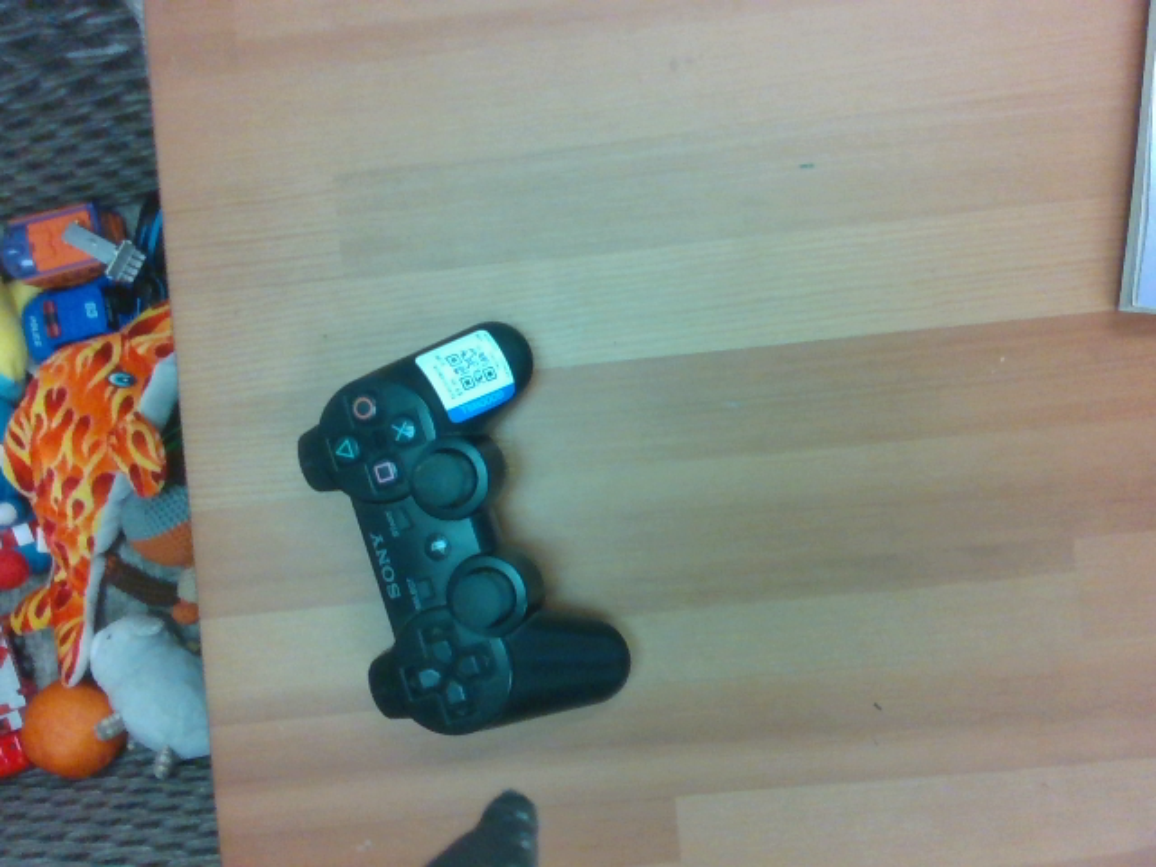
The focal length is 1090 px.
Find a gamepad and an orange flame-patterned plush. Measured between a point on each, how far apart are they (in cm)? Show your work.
Gamepad: pixel (475, 660), depth ≈ 38.9 cm
Orange flame-patterned plush: pixel (82, 441), depth ≈ 80.2 cm
Gap across the image ≈ 33.3 cm
Depth gap = 80.2 - 38.9 = 41.3 cm
Straight-line distance = √(gap across the image² + depth gap²) = √(33.3² + 41.3²) = 53.1 cm
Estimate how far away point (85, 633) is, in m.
0.84
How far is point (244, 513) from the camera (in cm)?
43.8
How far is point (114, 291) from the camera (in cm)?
84.1
